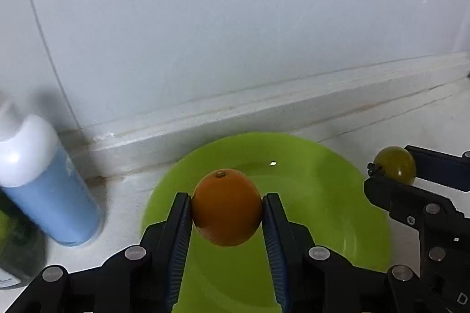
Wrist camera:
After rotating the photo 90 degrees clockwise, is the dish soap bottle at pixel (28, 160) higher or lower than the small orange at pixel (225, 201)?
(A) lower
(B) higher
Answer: B
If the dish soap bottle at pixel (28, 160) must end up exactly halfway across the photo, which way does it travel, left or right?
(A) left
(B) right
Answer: B
